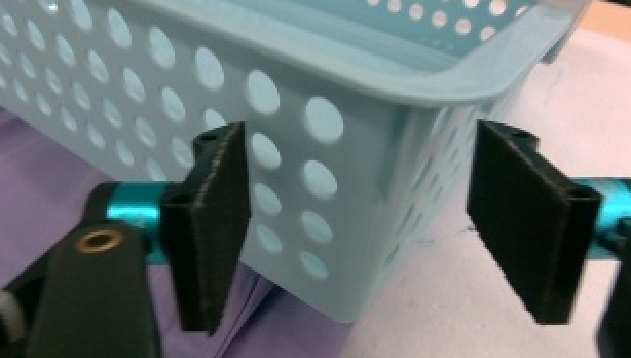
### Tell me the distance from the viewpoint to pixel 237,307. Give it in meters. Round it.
0.17

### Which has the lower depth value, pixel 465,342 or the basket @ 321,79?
basket @ 321,79

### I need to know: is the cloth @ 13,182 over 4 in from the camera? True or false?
true

